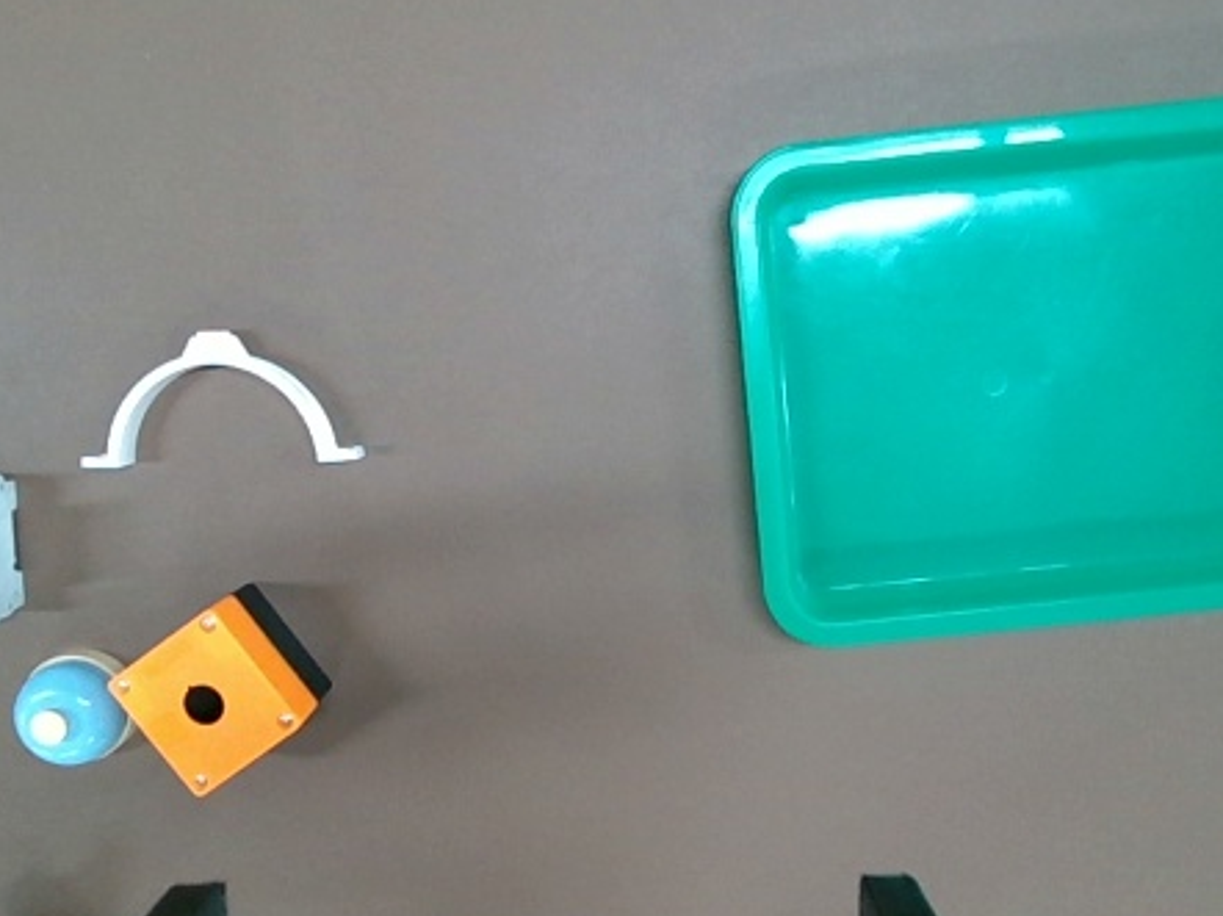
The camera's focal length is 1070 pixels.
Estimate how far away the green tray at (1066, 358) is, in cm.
55.9
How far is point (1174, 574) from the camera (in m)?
0.582
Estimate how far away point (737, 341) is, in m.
0.581
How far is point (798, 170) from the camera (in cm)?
54.2
